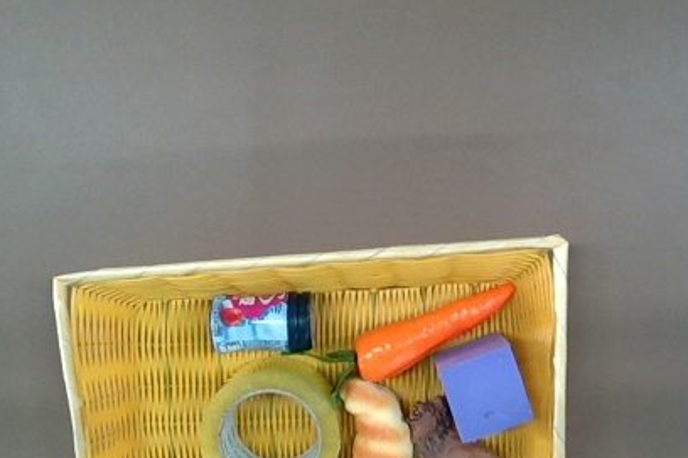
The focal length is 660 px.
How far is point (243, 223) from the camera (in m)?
0.55
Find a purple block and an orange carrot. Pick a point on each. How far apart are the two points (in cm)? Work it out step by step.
Purple block: at (478, 369), depth ~ 50.3 cm
Orange carrot: at (388, 351), depth ~ 52.6 cm
Difference across the image ~ 7.0 cm
Depth difference = 52.6 - 50.3 = 2.3 cm
Straight-line distance = sqrt(difference across the image**2 + depth difference**2) = sqrt(7.0**2 + 2.3**2) = 7.4 cm
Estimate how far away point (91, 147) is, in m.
0.54
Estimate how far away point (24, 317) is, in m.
0.56
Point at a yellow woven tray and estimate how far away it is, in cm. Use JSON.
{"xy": [140, 361], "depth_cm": 56.2}
